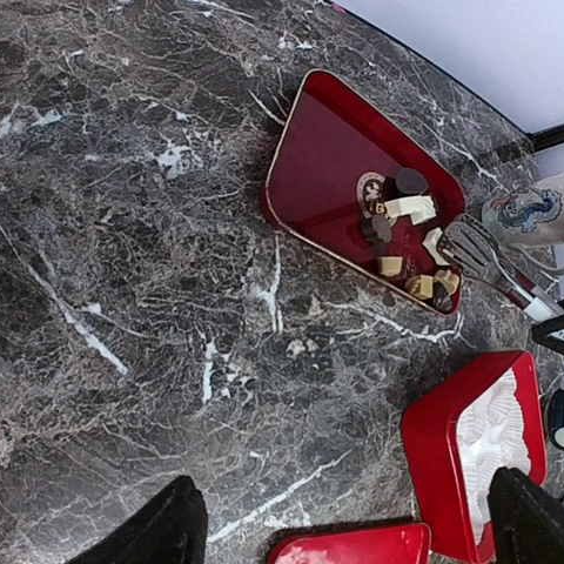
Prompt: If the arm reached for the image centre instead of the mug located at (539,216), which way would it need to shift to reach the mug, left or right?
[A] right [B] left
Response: A

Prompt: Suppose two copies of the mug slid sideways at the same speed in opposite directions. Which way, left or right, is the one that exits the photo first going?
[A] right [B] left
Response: A

